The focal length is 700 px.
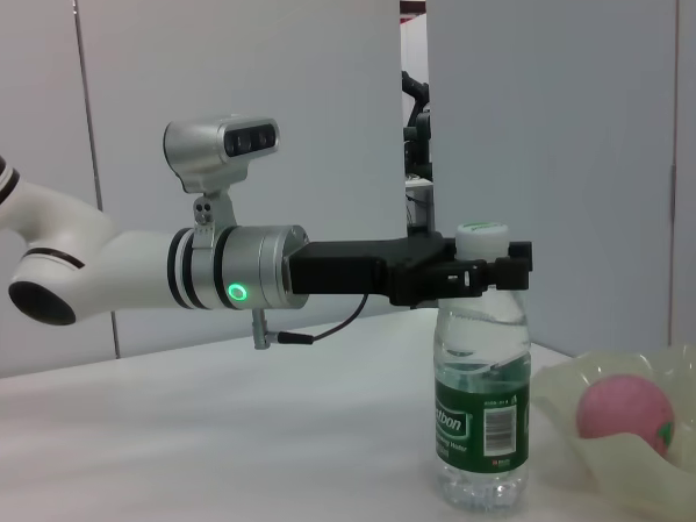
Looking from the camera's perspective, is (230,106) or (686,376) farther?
(230,106)

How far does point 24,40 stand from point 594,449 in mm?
682

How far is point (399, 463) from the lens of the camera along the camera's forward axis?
51.7cm

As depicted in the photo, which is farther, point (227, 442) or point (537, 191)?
point (537, 191)

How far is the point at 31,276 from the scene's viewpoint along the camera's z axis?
1.622ft

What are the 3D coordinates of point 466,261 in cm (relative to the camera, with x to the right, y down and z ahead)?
(7.0, 0.0, 41.4)

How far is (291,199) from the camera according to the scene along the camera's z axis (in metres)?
0.89

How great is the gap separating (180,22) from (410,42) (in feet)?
7.21

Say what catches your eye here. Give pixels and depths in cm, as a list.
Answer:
- peach (624, 414): 47.2 cm
- bottle (482, 409): 42.2 cm

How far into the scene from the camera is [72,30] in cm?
76.9

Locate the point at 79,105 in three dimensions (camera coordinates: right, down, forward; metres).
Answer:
(-0.295, -0.171, 0.780)

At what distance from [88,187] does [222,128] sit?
41.0 centimetres

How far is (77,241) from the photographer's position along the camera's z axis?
50.7cm

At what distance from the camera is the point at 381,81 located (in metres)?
0.93

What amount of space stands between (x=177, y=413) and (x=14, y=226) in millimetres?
224

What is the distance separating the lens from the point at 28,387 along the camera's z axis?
28.68 inches

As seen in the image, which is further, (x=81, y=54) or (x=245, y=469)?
(x=81, y=54)

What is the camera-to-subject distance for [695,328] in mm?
589
